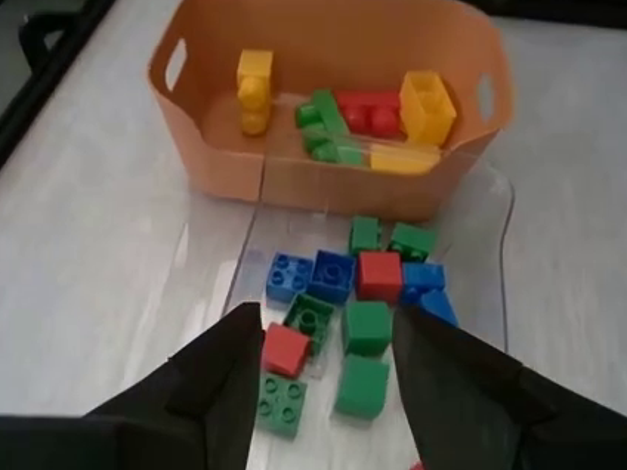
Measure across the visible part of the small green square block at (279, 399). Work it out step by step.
Actual size ≈ 3.4 cm
Edge pixels: (272, 430), (285, 378)
Size in pixels = sqrt((285 - 272)^2 + (430 - 378)^2) = 54 px
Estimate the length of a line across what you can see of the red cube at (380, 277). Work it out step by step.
Actual size ≈ 3.3 cm
Edge pixels: (358, 277), (401, 277)
Size in pixels = 401 - 358 = 43 px
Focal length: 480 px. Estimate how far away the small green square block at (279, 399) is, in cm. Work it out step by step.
Depth = focal length * actual size / size in pixels = 480 * 3.4 / 54 = 30.2 cm
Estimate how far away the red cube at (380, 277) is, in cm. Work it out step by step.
Depth = focal length * actual size / size in pixels = 480 * 3.3 / 43 = 36.8 cm
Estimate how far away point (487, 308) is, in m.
0.385
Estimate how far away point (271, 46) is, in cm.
49.1
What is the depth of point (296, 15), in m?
0.467
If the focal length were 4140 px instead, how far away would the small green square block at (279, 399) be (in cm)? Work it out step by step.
Depth = focal length * actual size / size in pixels = 4140 * 3.4 / 54 = 260.7 cm
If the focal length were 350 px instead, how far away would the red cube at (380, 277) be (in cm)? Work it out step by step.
Depth = focal length * actual size / size in pixels = 350 * 3.3 / 43 = 26.9 cm
